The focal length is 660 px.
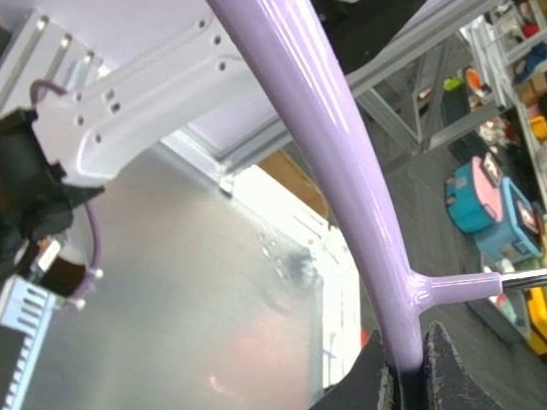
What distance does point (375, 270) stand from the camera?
0.10m

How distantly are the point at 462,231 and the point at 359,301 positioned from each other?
309.3 centimetres

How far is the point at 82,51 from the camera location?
86.7 centimetres

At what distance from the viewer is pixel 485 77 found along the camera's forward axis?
2.71 metres

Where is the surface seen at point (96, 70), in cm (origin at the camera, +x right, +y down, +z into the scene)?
(-20.7, -16.2, 86.9)

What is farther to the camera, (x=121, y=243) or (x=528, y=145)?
(x=528, y=145)

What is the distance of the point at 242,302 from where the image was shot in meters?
0.85

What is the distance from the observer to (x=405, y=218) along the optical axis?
342.3 centimetres

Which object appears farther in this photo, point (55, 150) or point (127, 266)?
point (127, 266)

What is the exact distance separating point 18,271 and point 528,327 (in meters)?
3.63

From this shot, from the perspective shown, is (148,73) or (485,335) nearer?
(148,73)

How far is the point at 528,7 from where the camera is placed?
5494mm

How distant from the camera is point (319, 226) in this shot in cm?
108.0

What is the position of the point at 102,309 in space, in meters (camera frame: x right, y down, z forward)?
(-0.165, 0.106, 0.695)

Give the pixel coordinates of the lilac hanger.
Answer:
(291, 47)

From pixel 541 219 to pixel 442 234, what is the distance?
984 mm

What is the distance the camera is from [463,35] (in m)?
2.70

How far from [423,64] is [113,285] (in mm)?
3024
